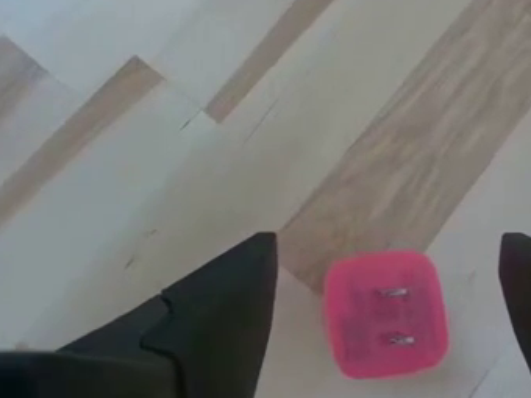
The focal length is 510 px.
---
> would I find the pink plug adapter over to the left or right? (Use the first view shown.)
right
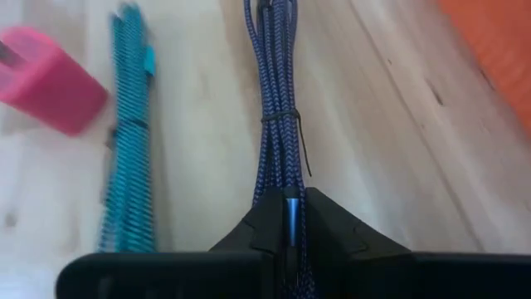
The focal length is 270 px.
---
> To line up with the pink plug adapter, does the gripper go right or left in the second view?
left
